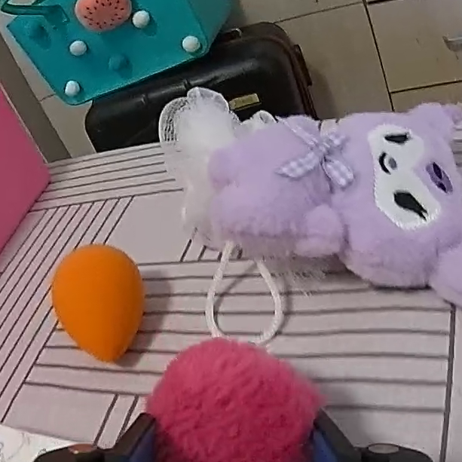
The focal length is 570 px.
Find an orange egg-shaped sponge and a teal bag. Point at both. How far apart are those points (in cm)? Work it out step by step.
Orange egg-shaped sponge: at (99, 299), depth ≈ 22.3 cm
Teal bag: at (114, 35), depth ≈ 80.3 cm
Difference across the image ≈ 43.4 cm
Depth difference = 80.3 - 22.3 = 58.0 cm
Distance = sqrt(difference across the image^2 + depth difference^2) = sqrt(43.4^2 + 58.0^2) = 72.4 cm
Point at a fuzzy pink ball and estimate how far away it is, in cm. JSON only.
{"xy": [233, 419], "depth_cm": 13.1}
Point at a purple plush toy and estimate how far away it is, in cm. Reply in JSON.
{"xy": [356, 201], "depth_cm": 19.5}
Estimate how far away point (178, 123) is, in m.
0.25
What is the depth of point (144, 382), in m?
0.22
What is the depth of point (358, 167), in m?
0.20
